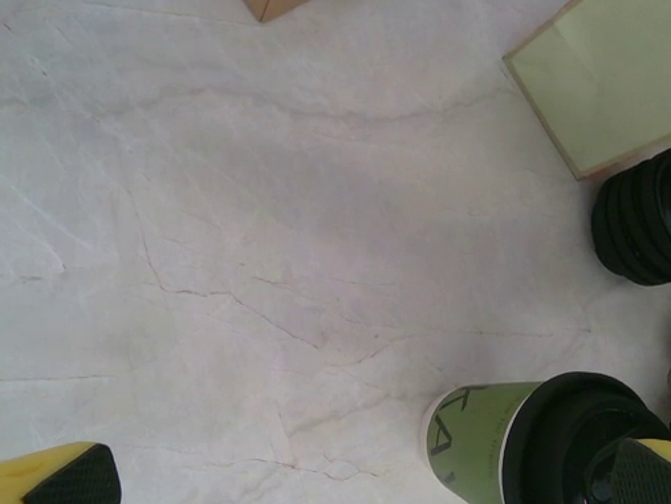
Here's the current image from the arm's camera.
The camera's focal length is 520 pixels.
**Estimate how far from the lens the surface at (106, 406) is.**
26.1 cm

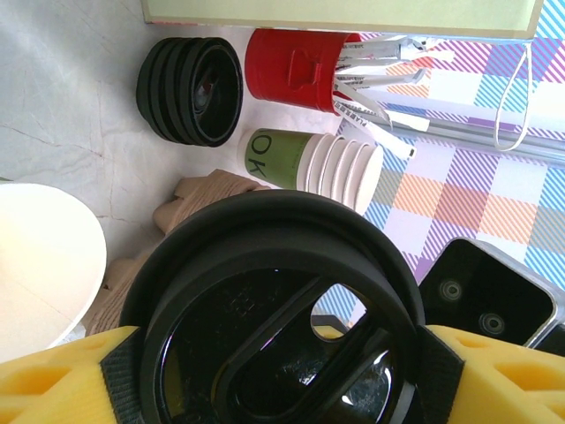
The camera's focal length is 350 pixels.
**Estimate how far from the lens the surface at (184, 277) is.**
8.2 cm

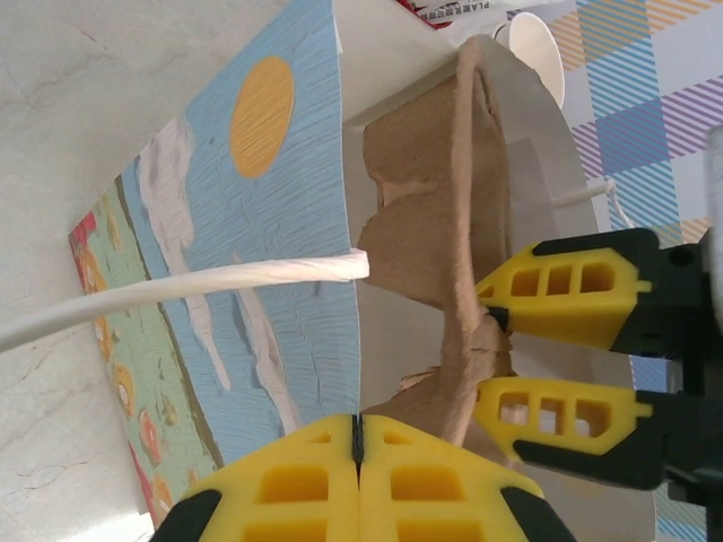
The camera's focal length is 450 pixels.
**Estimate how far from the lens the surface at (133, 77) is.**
33.1 cm

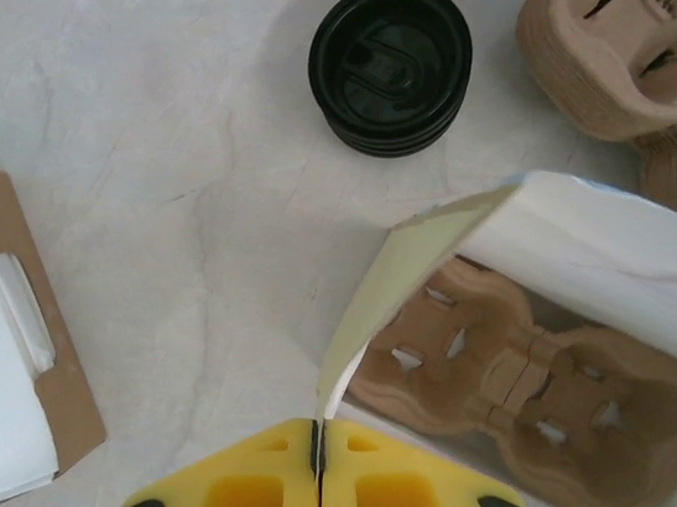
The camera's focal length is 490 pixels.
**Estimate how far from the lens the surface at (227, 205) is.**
33.2 cm

